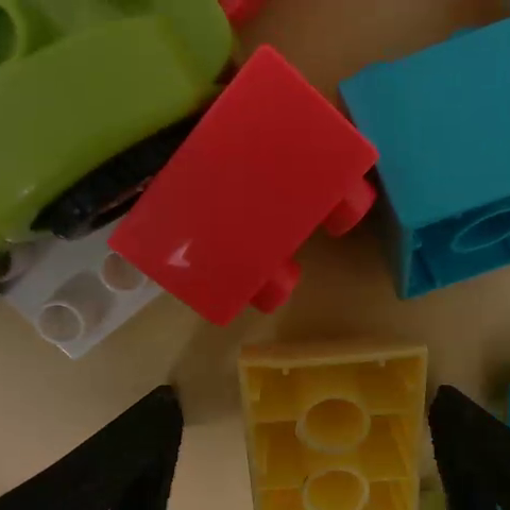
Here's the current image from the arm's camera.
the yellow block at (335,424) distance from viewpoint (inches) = 3
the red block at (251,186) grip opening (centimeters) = 2
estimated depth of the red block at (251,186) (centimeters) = 5
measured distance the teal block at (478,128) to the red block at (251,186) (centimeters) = 3
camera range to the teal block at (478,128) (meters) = 0.06
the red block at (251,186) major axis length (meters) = 0.03
